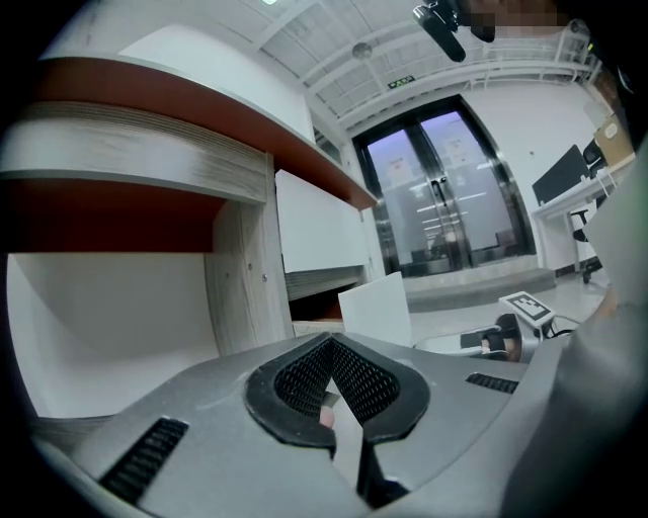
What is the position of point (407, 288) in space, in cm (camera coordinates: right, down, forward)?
(95.5, 38.4, 171.2)

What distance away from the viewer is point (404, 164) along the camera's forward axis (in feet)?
5.877

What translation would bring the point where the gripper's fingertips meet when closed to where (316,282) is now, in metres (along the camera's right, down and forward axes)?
(-0.025, -0.018, 0.101)

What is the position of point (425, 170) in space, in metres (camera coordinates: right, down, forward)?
(1.262, -1.130, 1.636)

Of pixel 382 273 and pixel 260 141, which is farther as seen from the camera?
pixel 382 273

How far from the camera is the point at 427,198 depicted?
1.652m

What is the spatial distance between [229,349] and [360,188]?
0.432 meters

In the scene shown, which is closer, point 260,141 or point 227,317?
point 260,141

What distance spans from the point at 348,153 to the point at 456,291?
2164 mm

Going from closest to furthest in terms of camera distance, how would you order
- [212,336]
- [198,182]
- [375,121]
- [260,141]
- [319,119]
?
[198,182] → [260,141] → [212,336] → [319,119] → [375,121]

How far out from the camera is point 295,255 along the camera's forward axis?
15.7 centimetres

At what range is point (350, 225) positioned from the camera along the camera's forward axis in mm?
273

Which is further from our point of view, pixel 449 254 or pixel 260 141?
pixel 449 254

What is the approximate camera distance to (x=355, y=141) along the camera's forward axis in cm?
212.8

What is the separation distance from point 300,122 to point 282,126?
1295 mm

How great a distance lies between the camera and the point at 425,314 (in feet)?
4.273

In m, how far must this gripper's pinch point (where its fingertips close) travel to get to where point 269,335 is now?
0.093

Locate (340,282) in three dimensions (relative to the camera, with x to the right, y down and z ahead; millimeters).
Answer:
(21, 45, 264)

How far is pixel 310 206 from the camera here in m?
0.192

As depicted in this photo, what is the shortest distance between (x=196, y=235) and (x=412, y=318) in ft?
5.302

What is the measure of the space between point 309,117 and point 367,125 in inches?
55.20

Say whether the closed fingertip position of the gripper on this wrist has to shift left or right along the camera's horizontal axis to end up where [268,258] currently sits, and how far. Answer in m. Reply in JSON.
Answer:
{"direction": "left", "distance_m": 0.069}

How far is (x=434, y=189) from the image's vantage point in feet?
5.221

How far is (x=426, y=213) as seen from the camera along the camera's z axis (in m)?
1.669

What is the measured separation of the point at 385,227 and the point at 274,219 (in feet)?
6.706

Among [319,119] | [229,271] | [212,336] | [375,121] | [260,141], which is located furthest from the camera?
[375,121]

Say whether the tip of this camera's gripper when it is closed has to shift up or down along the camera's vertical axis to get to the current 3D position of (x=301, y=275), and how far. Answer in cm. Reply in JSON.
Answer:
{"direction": "up", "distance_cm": 3.0}
